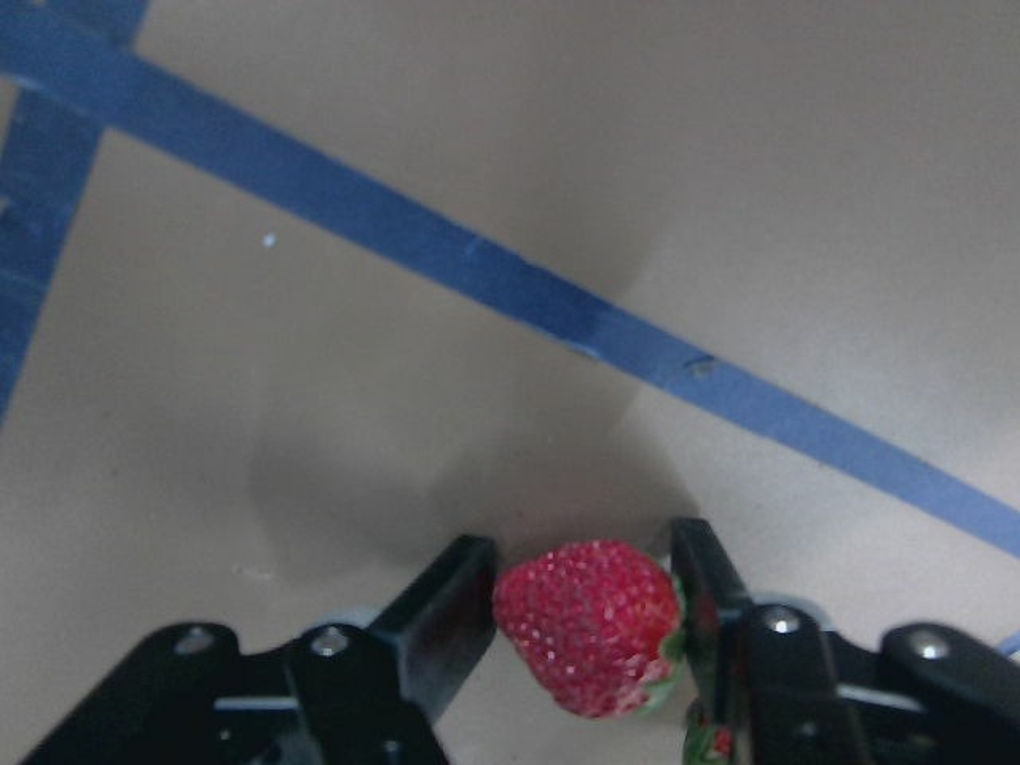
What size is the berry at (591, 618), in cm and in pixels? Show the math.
Real span ≈ 3.1 cm
Endpoints: (561, 547), (630, 711)
Span in pixels = sqrt((630 - 561)^2 + (711 - 547)^2) = 178 px
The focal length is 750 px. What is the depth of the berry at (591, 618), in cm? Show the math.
Distance = focal length * real span / span in pixels = 750 * 3.1 / 178 = 13.1 cm
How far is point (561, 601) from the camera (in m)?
0.133
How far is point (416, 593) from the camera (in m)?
0.121
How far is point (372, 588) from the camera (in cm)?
14.5
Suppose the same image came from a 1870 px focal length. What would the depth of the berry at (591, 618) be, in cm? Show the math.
Distance = focal length * real span / span in pixels = 1870 * 3.1 / 178 = 32.6 cm
